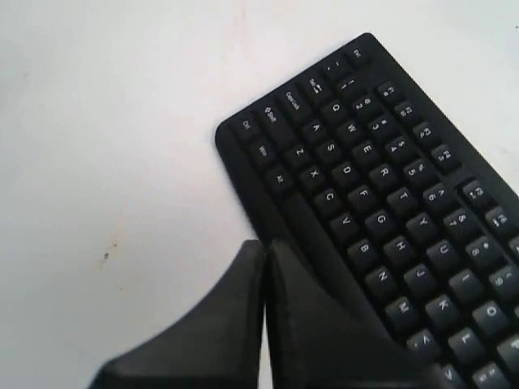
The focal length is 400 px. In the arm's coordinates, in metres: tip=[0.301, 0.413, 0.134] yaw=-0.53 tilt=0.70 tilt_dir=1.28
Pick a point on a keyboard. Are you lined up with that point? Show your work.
Keyboard: at (350, 169)
Where the gripper would land if it went straight down: (298, 301)
Offset right in the picture: about 0.035 m
Offset up in the picture: about 0.082 m
Picture right, in the arm's axes = (cos(yaw), sin(yaw)) = (cos(-0.53), sin(-0.53)) = (0.863, -0.506)
Picture up, in the arm's axes = (-sin(yaw), cos(yaw)) = (0.506, 0.863)
Move = offset right * picture right + offset up * picture up = 0.035 * (0.863, -0.506) + 0.082 * (0.506, 0.863) = (0.072, 0.053) m
Goal = tip + move = (0.301, 0.413) + (0.072, 0.053) = (0.373, 0.466) m
Length of the move = sqrt(0.072^2 + 0.053^2) = 0.089 m
Lined up (within 0.02 m)? 0.089 >= 0.02, so no
